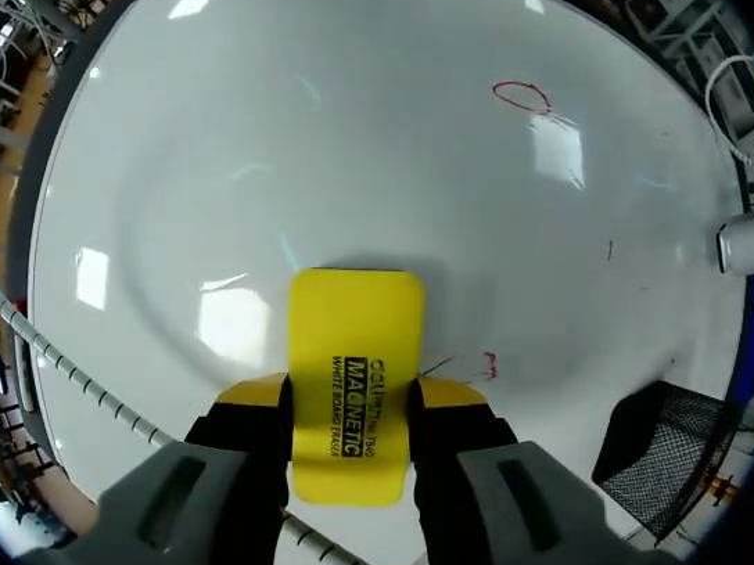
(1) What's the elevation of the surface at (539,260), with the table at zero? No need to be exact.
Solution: 0 inches
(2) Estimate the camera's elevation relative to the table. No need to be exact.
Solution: 5 inches
